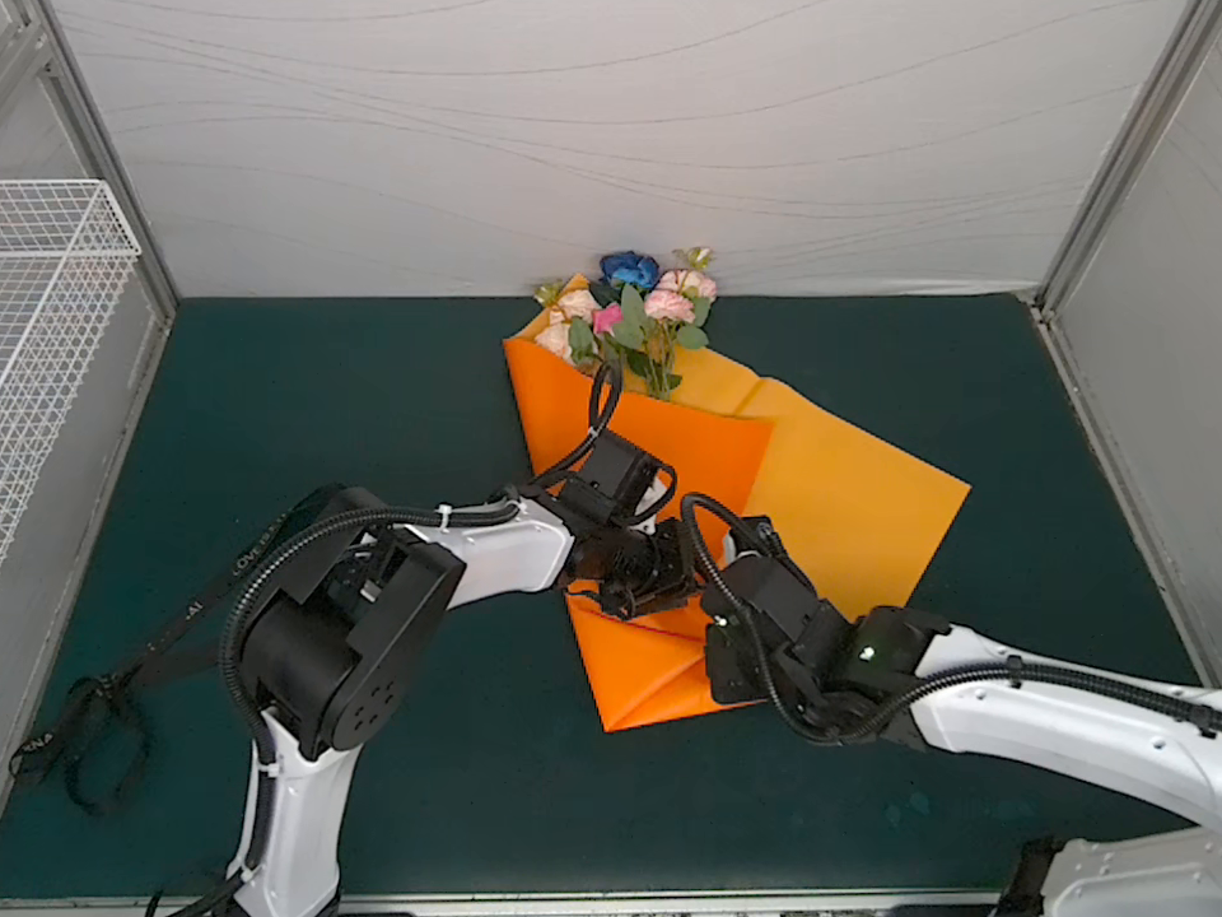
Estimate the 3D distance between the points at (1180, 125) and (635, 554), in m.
0.78
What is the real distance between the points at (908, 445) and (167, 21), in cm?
94.1
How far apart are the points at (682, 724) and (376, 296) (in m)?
0.68
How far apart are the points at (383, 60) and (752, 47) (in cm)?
39.6
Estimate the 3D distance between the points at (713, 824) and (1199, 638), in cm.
58.0
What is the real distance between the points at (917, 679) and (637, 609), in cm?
33.2
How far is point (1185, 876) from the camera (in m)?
0.54
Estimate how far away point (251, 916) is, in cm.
63.6
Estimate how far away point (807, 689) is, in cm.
62.8
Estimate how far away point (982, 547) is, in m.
1.00
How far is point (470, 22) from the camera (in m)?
0.97
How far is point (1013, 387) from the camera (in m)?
1.17
